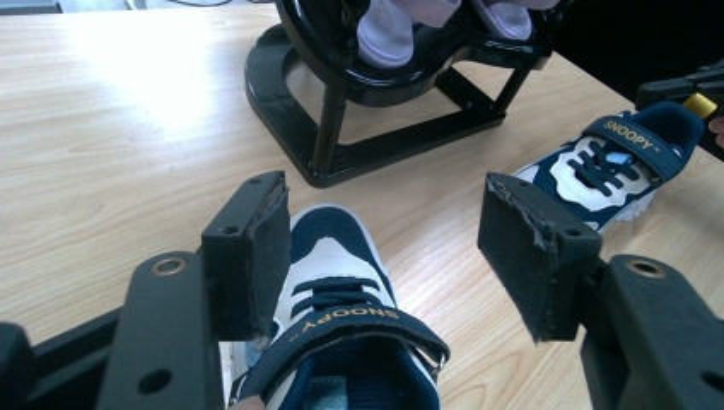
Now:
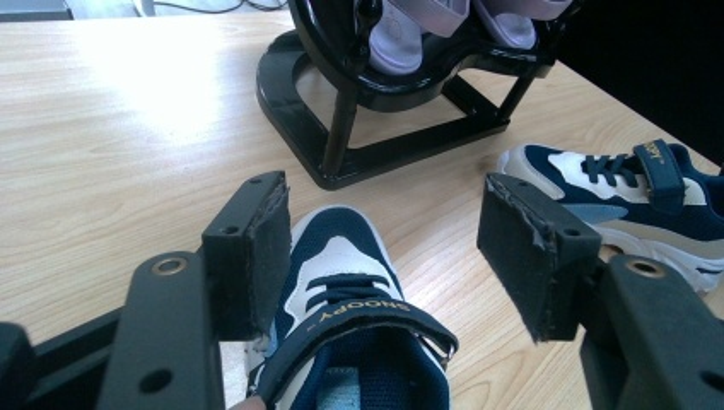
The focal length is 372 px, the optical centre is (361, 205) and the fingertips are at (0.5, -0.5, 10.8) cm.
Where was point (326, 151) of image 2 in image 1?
[316, 147]
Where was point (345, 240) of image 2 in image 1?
[334, 241]
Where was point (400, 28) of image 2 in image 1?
[390, 18]
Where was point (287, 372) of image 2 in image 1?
[267, 385]
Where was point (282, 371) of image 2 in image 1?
[263, 385]
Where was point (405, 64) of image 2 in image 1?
[396, 56]
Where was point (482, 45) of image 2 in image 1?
[476, 36]
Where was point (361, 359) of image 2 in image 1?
[349, 368]
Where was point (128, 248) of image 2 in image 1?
[109, 252]
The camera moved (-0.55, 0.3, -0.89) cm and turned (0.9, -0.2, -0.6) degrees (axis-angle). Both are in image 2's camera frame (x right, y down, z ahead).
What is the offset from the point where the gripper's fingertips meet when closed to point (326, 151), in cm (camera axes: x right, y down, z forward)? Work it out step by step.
In image 1: (316, 147)
Lens distortion: small
Corrected for the turn = (316, 147) rotated by (-0.9, 0.2, 0.6) degrees = (318, 153)
Disparity in x = 318 − 326 = -8 px, too small to triangulate
Depth ≈ 29.7 cm
Right of the camera = (x − centre x) × depth ÷ focal length = (326 − 361) × 29.7 ÷ 372 = -2.8 cm
Down from the camera = (y − centre y) × depth ÷ focal length = (151 − 205) × 29.7 ÷ 372 = -4.3 cm
Offset = (right, down, depth) − fingertips = (-2.8, -4.3, 29.7) − (0.5, -0.5, 10.8) = (-3.3, -3.8, 18.9) cm
Between the fingers? no
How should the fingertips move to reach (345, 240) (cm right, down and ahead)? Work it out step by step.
In image 1: (334, 241)
Lens distortion: small
Corrected for the turn = (334, 241) rotated by (-0.9, 0.2, 0.6) degrees = (335, 247)
Disparity in x = 335 − 345 = -10 px
Pixels from centre = 335 − 361 = -26 px
Depth = (focal length × move right − pixels from centre × move ahead) ÷ disparity = (372 × (-0.55) − (-26) × (-0.89)) ÷ (-10) = (-204.6 − 23.14) ÷ (-10) = -227.74 ÷ (-10) = 22.8 cm
Right of the camera = (x − centre x) × depth ÷ focal length = (345 − 361) × 22.8 ÷ 372 = -1.0 cm
Down from the camera = (y − centre y) × depth ÷ focal length = (240 − 205) × 22.8 ÷ 372 = 2.1 cm
Offset = (right, down, depth) − fingertips = (-1.0, 2.1, 22.8) − (0.5, -0.5, 10.8) = (-1.5, 2.6, 12.0) cm
Between the fingers? no
